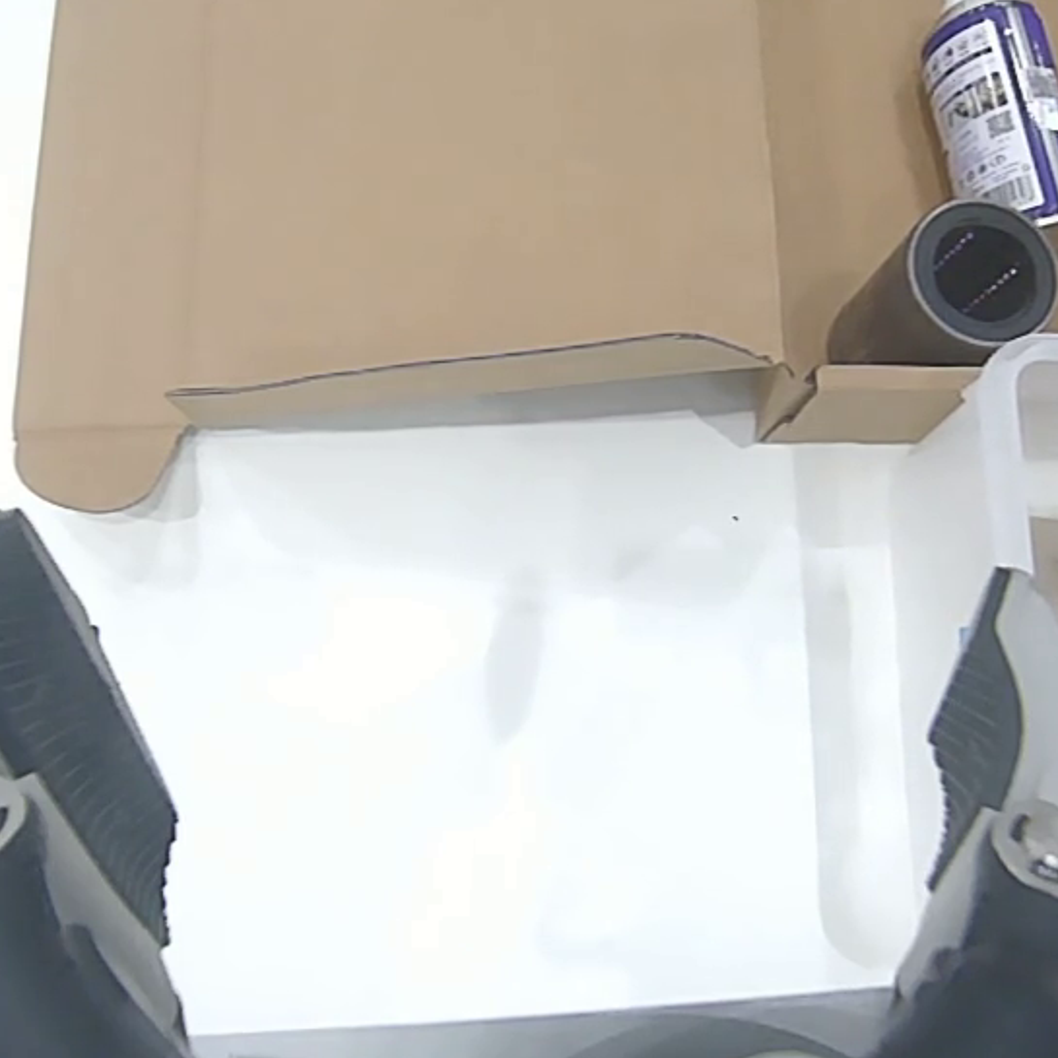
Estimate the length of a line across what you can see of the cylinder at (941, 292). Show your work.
True size ≈ 5.0 cm
Edges: (941, 208), (941, 367)
Apparent size = 367 − 208 = 159 px
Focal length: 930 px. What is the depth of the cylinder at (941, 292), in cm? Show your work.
Depth = focal length × true size ÷ apparent size = 930 × 5.0 ÷ 159 = 29.2 cm
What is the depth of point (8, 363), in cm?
34.5
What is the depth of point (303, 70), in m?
0.34
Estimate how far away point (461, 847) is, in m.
0.32
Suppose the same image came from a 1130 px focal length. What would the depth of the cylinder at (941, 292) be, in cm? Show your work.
Depth = focal length × true size ÷ apparent size = 1130 × 5.0 ÷ 159 = 35.5 cm
